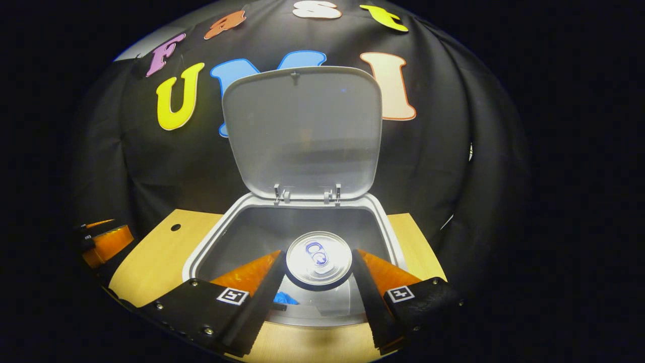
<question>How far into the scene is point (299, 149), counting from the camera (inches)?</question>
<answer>The camera is 8.1 inches from point (299, 149).</answer>
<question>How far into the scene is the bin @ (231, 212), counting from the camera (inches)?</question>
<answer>The camera is 8.6 inches from the bin @ (231, 212).</answer>
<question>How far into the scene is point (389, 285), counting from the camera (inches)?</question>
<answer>The camera is 3.1 inches from point (389, 285).</answer>
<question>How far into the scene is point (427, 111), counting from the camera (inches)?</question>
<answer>The camera is 16.6 inches from point (427, 111).</answer>
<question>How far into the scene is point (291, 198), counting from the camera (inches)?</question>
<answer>The camera is 10.0 inches from point (291, 198).</answer>
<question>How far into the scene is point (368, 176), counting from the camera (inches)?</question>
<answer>The camera is 8.8 inches from point (368, 176).</answer>
